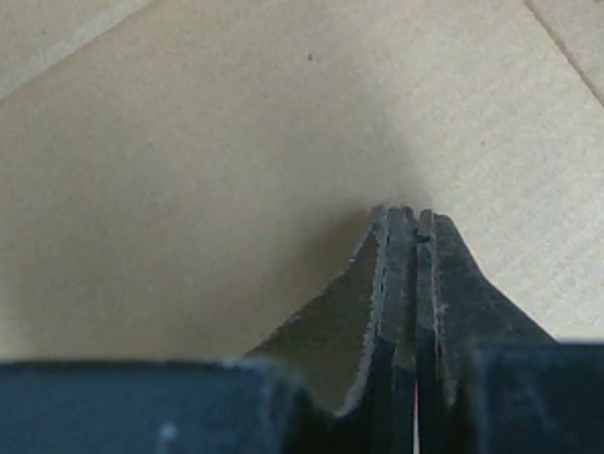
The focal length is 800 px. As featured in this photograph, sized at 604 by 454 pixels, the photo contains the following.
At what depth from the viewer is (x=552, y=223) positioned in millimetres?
153

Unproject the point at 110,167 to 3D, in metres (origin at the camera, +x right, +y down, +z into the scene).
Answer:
(-0.035, -0.011, 0.155)

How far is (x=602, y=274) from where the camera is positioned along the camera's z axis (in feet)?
0.502

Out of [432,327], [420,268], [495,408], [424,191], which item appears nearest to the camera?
[495,408]

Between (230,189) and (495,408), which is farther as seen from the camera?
(230,189)

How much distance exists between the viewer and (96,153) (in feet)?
0.508

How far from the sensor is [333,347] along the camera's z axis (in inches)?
3.43

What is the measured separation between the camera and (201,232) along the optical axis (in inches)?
6.07

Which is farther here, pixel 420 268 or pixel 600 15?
pixel 600 15

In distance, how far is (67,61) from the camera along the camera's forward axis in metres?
0.155

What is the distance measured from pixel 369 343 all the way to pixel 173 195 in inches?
2.98

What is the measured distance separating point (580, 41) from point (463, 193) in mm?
41

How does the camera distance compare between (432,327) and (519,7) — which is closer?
(432,327)

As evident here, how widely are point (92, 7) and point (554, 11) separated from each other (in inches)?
3.59

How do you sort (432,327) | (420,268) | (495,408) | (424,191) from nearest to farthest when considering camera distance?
1. (495,408)
2. (432,327)
3. (420,268)
4. (424,191)

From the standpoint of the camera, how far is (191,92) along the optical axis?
0.509 feet

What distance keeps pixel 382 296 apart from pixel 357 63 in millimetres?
66

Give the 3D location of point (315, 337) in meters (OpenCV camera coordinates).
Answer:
(0.002, 0.012, 0.091)

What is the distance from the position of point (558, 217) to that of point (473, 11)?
0.148ft

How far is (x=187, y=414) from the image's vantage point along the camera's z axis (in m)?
0.035

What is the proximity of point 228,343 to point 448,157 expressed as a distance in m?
0.054

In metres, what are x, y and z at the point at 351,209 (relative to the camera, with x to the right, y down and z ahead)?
(0.010, -0.003, 0.154)

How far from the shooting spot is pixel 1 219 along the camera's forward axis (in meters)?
0.155
